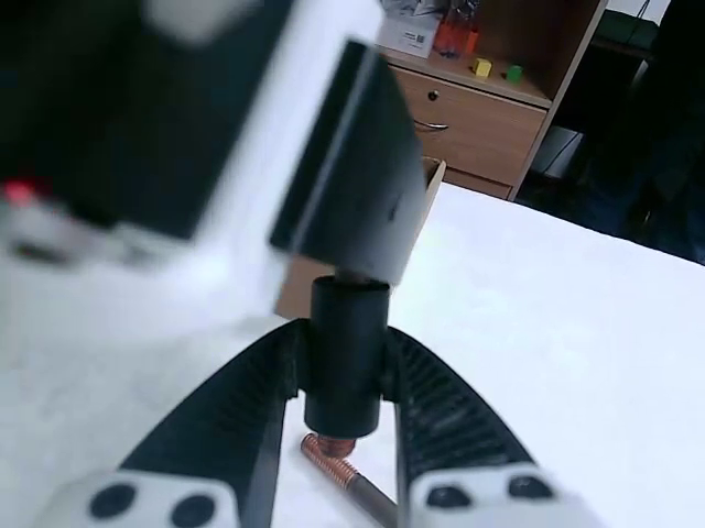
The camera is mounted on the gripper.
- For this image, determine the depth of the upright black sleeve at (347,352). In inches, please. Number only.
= 4.9
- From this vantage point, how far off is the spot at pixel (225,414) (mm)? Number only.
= 96
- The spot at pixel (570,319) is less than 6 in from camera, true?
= No.
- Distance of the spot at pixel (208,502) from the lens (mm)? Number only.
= 74
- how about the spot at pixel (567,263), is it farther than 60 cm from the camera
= No.
